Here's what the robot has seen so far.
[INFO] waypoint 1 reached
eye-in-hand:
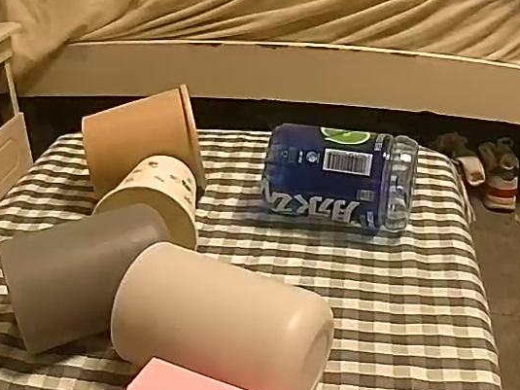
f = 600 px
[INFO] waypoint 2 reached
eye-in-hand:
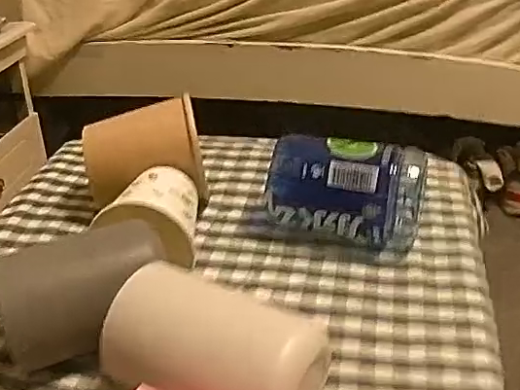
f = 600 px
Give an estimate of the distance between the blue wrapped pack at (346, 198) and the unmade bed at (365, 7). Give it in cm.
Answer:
92.4
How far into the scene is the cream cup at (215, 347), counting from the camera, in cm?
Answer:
27.9
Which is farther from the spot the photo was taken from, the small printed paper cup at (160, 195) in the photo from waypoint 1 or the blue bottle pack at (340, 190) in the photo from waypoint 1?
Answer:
blue bottle pack
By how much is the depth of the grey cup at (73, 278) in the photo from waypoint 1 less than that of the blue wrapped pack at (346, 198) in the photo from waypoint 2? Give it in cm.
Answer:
8.8
